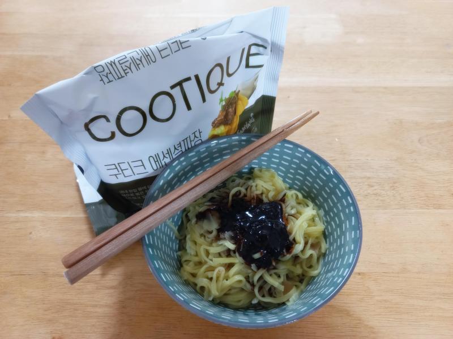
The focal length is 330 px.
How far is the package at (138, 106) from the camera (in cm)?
28.1
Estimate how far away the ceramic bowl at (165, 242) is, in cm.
26.1
